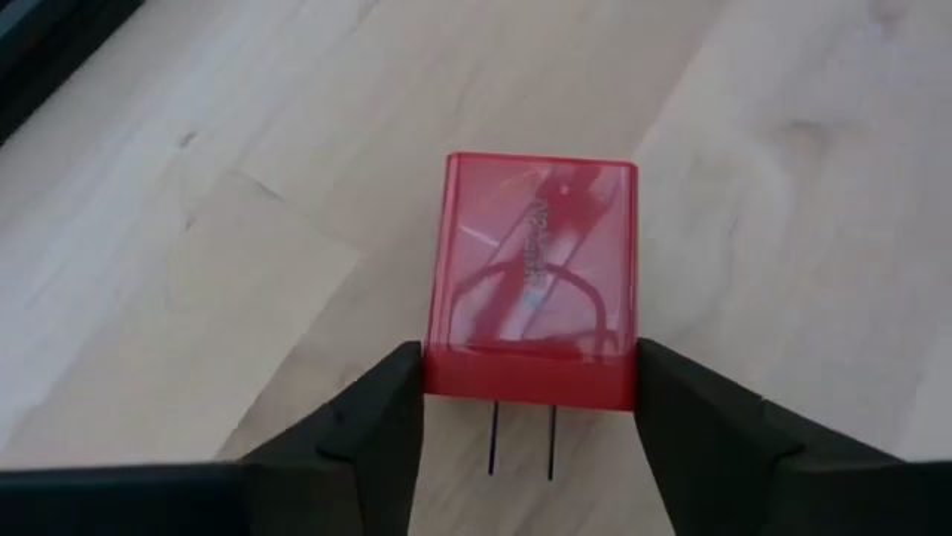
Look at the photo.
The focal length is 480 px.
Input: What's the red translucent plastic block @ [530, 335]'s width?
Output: Around 41mm across.
